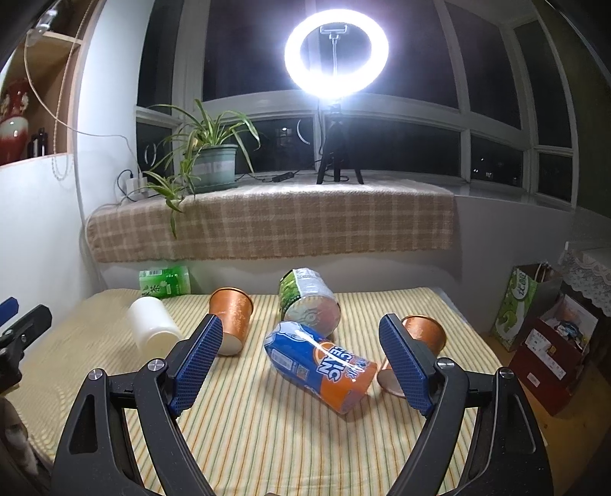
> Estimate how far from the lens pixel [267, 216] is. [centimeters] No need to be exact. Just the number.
44
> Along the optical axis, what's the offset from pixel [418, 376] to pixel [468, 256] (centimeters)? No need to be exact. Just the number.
40
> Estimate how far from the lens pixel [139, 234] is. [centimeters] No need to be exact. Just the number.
45
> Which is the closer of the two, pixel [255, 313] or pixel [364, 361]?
pixel [364, 361]
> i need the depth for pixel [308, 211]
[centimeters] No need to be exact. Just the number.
43
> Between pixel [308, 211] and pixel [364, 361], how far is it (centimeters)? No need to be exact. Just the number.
29
